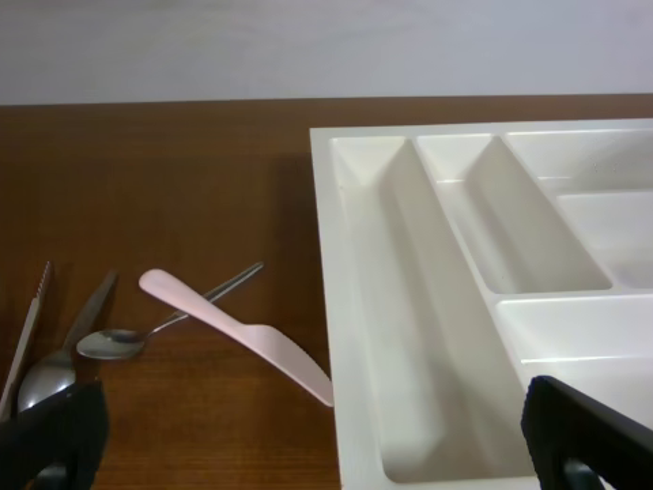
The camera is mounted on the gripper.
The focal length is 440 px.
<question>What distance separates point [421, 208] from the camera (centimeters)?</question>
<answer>Close to 36.5 centimeters.</answer>
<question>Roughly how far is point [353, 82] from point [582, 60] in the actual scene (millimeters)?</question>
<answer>Roughly 305 millimeters in a straight line.</answer>
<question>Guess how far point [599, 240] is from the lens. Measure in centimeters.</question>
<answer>It's about 35.9 centimeters away.</answer>
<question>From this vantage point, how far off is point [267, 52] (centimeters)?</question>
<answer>That's 56.2 centimeters.</answer>
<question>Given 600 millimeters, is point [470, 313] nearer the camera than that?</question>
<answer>Yes</answer>
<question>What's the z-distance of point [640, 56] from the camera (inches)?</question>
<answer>Its depth is about 23.0 inches.</answer>
